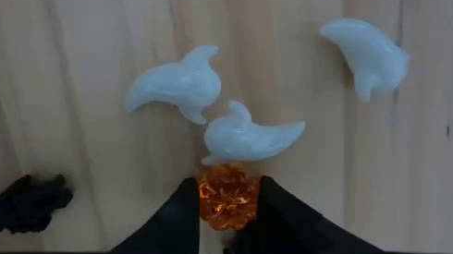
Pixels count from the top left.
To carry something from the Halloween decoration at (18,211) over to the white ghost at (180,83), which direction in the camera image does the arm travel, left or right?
right
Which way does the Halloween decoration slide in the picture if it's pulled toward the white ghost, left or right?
right
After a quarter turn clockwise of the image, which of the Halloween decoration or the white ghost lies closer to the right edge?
the white ghost
